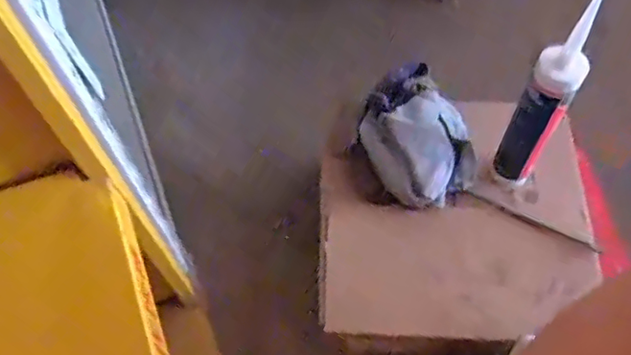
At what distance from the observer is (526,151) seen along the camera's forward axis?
0.739 metres

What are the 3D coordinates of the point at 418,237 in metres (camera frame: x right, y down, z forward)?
(0.132, 0.077, 0.739)

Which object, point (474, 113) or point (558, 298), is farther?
point (474, 113)

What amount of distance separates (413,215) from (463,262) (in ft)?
0.284

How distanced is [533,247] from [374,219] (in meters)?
0.200

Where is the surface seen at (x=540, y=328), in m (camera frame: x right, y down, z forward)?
(0.279, 0.187, 0.717)

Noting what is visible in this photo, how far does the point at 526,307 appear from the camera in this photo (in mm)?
720

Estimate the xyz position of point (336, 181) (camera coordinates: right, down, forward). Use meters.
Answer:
(0.027, 0.006, 0.749)

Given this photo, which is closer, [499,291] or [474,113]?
[499,291]

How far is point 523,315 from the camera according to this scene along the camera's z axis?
28.43 inches

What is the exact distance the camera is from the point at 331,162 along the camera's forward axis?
755mm

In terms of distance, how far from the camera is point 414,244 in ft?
2.427

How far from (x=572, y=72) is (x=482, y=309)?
0.316 metres

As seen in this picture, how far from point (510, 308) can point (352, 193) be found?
0.246 m

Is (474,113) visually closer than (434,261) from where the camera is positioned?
No

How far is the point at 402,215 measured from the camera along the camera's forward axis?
740mm

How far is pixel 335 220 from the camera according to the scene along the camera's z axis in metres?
0.753

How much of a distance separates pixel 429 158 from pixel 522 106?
5.18 inches

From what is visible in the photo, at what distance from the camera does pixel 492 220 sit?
2.380 feet

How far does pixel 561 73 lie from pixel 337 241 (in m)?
0.337

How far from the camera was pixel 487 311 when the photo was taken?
73.1 centimetres
